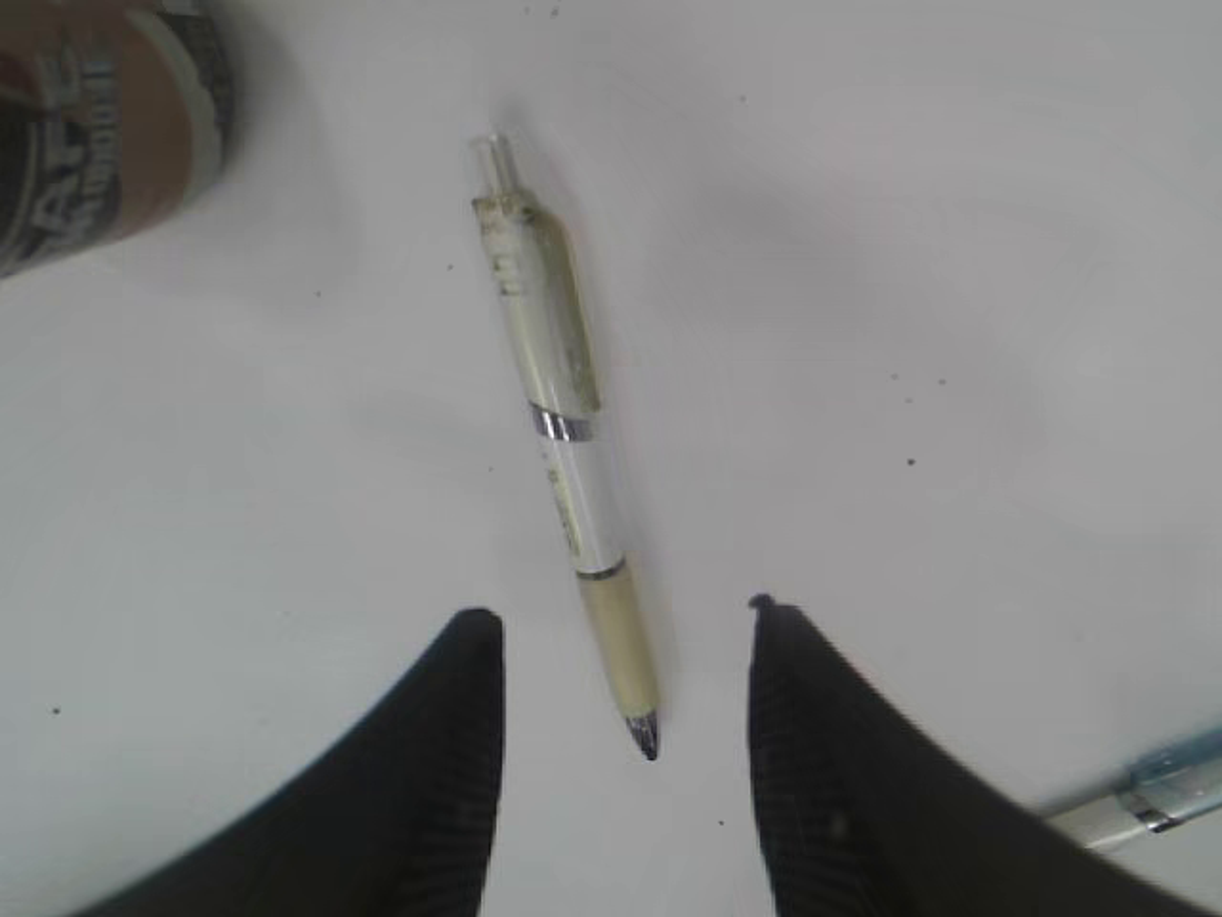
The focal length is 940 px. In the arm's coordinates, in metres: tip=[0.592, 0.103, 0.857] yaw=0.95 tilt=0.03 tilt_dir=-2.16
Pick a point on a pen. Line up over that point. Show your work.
Pen: at (524, 237)
Spot straight below the gripper: (640, 421)
Offset right in the image: about -0.023 m
Offset up in the image: about 0.040 m
Image right, in the arm's axes = (cos(yaw), sin(yaw)) = (cos(0.95), sin(0.95)) = (0.582, 0.813)
Image up, in the arm's axes = (-sin(yaw), cos(yaw)) = (-0.813, 0.582)
Move = offset right * image right + offset up * image up = -0.023 * (0.582, 0.813) + 0.040 * (-0.813, 0.582) = (-0.046, 0.005) m
Goal = tip + move = (0.592, 0.103) + (-0.046, 0.005) = (0.546, 0.108) m
Distance to move = sqrt((-0.046)^2 + 0.005^2) = 0.046 m
Lined up before the move (within 0.02 m)? 0.046 >= 0.02, so no
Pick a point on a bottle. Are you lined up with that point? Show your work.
Bottle: at (117, 86)
Spot straight below the gripper: (640, 421)
Offset right in the image: about -0.077 m
Offset up in the image: about 0.069 m
Image right, in the arm's axes = (cos(yaw), sin(yaw)) = (cos(0.95), sin(0.95)) = (0.582, 0.813)
Image up, in the arm's axes = (-sin(yaw), cos(yaw)) = (-0.813, 0.582)
Move = offset right * image right + offset up * image up = -0.077 * (0.582, 0.813) + 0.069 * (-0.813, 0.582) = (-0.101, -0.022) m
Goal = tip + move = (0.592, 0.103) + (-0.101, -0.022) = (0.491, 0.081) m
Distance to move = sqrt((-0.101)^2 + (-0.022)^2) = 0.103 m
Lined up (within 0.02 m)? 0.103 >= 0.02, so no
